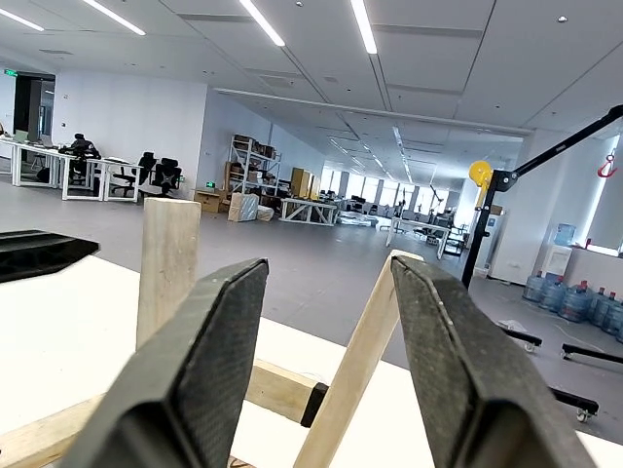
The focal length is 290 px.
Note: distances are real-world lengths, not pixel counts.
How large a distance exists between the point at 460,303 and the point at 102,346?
0.478 metres

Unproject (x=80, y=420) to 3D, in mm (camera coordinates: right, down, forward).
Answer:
(-222, 158, 271)

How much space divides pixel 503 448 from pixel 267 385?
154mm

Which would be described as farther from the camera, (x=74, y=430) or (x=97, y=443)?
(x=74, y=430)

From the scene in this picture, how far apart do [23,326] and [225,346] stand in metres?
0.520

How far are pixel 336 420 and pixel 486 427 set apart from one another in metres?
0.120

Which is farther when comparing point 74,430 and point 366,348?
point 74,430

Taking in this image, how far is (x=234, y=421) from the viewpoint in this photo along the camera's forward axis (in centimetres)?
7.6

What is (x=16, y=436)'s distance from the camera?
244 millimetres

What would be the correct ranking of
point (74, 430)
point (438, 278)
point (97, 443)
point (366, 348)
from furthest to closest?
point (74, 430), point (366, 348), point (438, 278), point (97, 443)

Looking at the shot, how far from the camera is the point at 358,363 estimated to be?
15.1 cm

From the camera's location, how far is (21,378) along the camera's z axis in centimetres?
31.7

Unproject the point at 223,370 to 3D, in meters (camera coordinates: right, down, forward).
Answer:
(-0.022, 0.028, 0.069)

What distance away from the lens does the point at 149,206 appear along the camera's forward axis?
19.3cm

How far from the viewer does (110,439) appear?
0.151ft

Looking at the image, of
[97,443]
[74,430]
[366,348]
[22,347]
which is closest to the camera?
[97,443]

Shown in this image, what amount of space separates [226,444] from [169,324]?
34 mm

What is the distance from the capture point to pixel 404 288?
0.088 m

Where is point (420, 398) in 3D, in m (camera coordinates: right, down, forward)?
(0.026, 0.039, 0.077)

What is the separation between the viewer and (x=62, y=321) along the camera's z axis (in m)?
0.434

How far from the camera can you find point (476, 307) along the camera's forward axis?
0.219ft

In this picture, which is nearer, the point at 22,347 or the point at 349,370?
the point at 349,370

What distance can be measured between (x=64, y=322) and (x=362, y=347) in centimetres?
49.1
